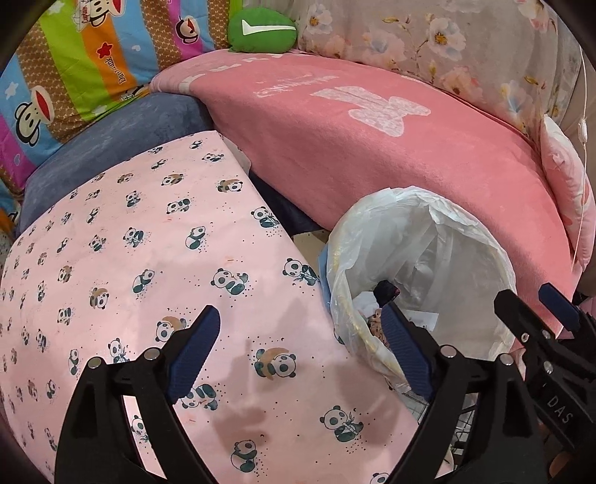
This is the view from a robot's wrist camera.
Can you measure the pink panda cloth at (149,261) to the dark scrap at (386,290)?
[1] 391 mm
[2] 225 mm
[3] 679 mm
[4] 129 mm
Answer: 1
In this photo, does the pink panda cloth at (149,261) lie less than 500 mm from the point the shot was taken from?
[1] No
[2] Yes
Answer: 2
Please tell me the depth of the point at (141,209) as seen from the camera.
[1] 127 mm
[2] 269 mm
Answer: 2
